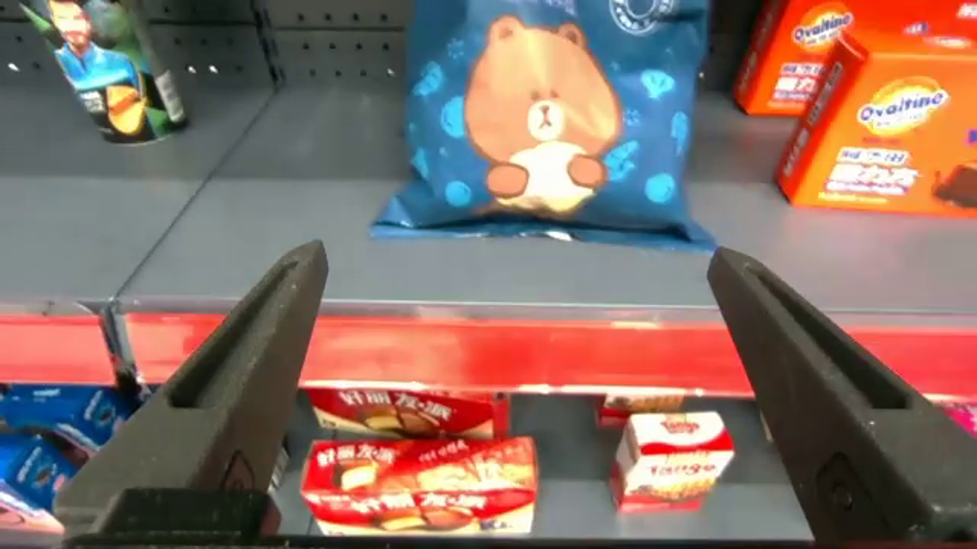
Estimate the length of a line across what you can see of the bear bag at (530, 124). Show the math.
Actual size ~ 15.6 cm
Edge pixels: (406, 124), (690, 124)
Size in pixels = 690 - 406 = 284 px
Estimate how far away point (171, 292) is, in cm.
27.9
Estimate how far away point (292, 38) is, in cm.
45.3
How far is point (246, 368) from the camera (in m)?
0.082
